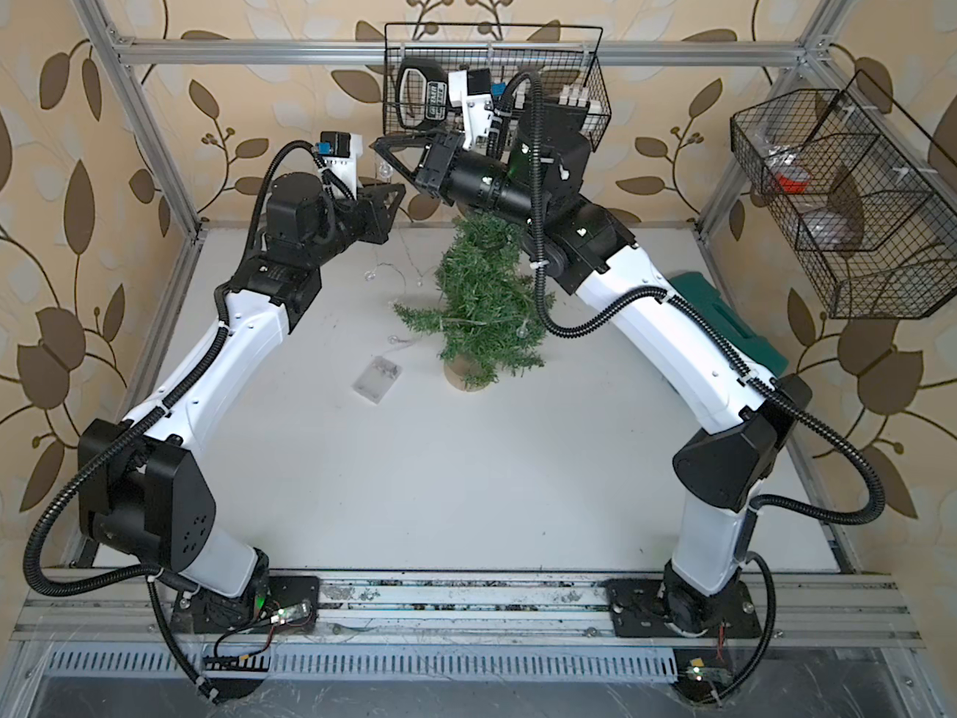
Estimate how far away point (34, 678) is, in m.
0.703
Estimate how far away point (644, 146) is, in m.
1.110
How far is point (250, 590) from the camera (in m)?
0.658
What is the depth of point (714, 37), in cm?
94.3
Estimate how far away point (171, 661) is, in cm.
71.6
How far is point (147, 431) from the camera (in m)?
0.441
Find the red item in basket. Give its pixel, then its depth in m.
(792, 186), 0.836 m
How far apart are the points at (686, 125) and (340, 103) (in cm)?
68.2
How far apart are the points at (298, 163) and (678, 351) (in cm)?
87.2
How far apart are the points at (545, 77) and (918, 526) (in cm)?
86.8
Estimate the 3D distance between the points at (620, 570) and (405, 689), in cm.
34.2
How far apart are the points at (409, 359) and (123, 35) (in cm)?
75.7
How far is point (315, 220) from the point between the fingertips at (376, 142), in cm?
11.4
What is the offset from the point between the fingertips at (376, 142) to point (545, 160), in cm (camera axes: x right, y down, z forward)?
16.3, 4.8, -12.7
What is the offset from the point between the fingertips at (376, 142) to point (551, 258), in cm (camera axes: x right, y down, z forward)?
17.6, 13.7, -10.0
